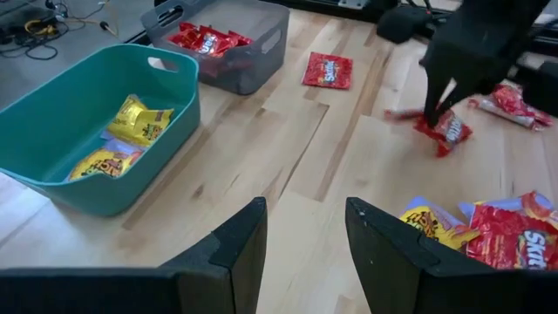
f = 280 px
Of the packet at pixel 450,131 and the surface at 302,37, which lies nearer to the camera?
the packet at pixel 450,131
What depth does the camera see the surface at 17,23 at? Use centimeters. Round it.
243 cm
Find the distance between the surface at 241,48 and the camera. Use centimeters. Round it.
36 cm
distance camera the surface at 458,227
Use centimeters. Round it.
26 cm
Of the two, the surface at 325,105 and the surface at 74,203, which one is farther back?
the surface at 325,105
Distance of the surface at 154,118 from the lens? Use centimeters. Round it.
35 cm
